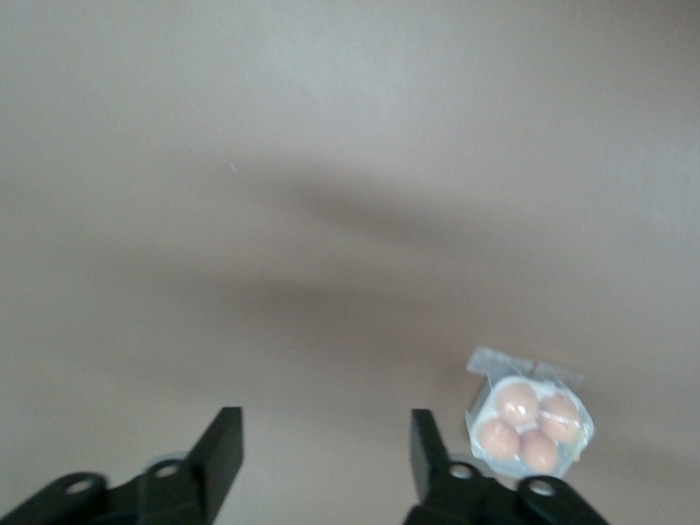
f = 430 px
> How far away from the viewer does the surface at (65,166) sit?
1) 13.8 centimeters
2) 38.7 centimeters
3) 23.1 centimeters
2
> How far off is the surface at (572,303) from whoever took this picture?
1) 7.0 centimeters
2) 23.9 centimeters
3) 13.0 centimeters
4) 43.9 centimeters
4
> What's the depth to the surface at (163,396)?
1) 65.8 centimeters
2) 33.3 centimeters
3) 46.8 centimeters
3
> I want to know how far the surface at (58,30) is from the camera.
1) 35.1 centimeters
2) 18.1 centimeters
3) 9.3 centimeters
1
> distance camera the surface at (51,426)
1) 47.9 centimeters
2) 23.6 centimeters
1
